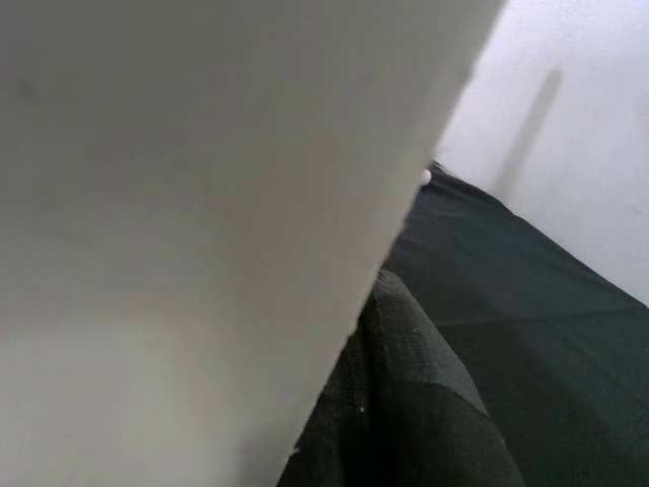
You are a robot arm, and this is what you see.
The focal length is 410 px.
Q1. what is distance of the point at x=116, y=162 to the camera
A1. It's 9.5 cm away.

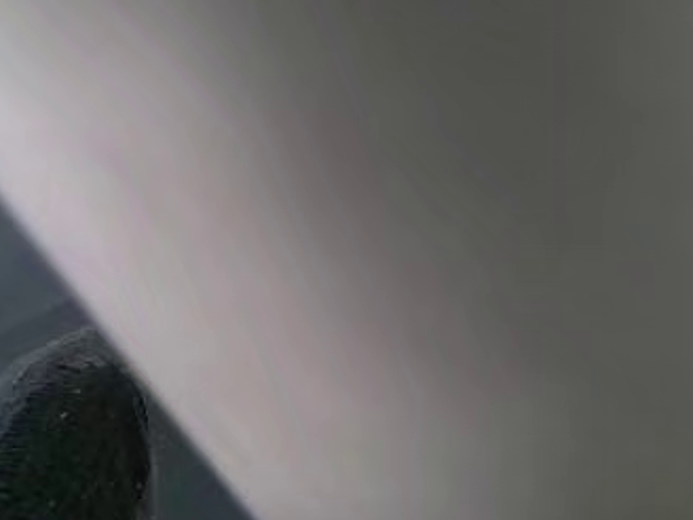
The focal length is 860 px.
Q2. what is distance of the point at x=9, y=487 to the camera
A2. It's 7.5 cm away.

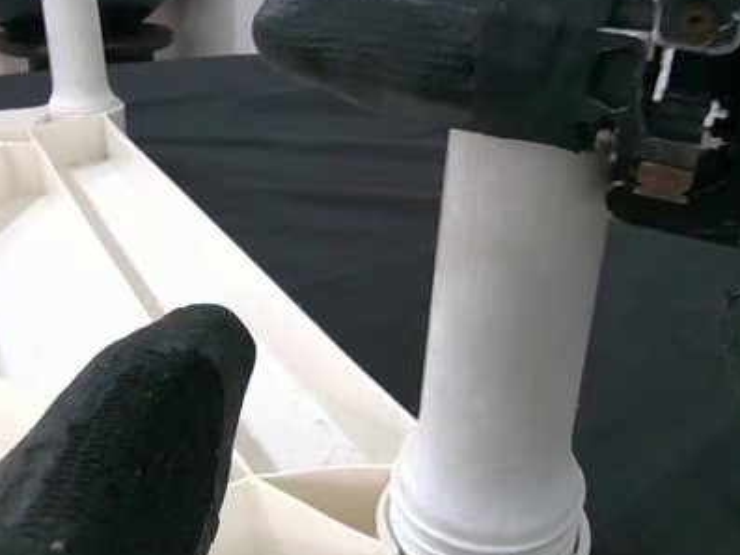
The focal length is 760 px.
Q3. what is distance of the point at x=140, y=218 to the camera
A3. It's 45.7 cm away.

